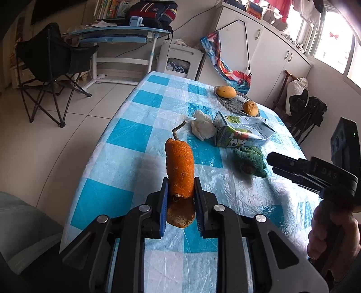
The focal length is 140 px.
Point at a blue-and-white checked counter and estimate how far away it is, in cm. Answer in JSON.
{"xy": [133, 135], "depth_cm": 18.9}
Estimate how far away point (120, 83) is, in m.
1.204
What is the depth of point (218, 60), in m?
0.967
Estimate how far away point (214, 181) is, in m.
0.171
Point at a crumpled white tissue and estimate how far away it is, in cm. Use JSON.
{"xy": [201, 125], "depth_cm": 22.0}
